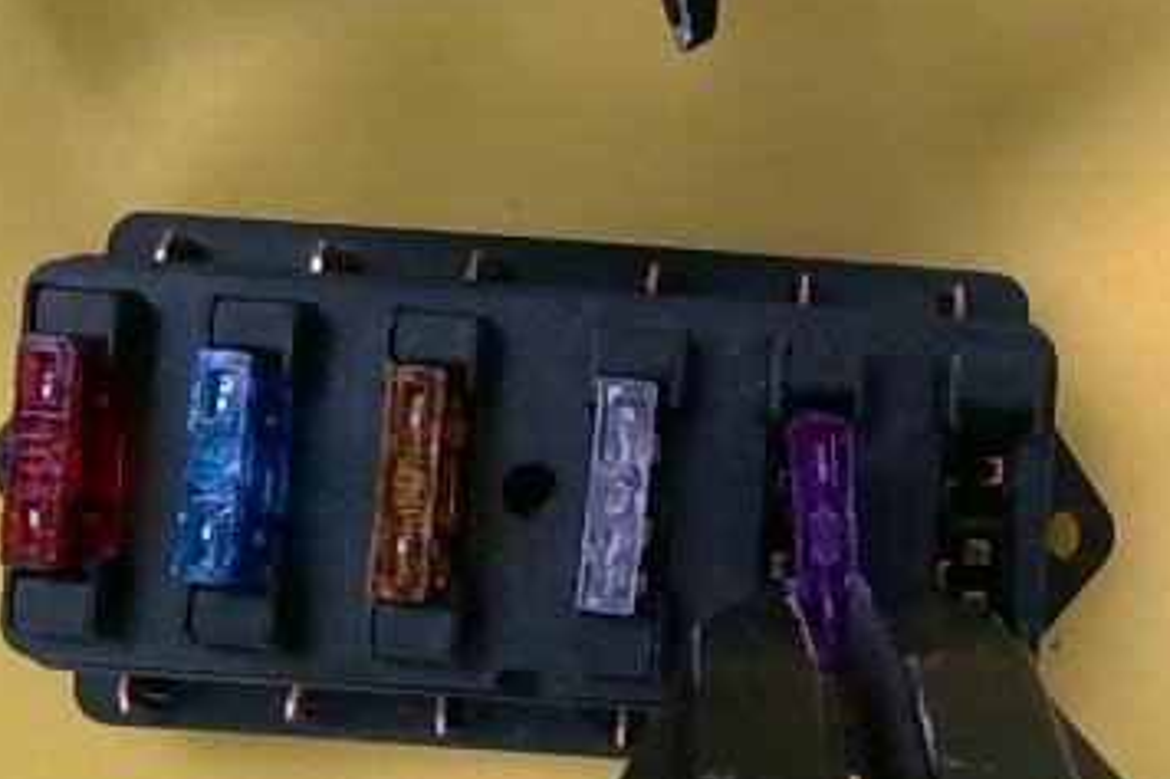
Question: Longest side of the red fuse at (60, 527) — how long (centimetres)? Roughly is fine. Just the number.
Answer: 2

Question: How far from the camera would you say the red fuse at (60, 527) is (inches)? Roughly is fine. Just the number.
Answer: 4

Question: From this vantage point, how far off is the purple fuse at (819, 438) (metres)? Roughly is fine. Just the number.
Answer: 0.11

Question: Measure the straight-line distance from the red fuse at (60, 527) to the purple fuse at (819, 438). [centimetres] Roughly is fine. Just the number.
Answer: 7

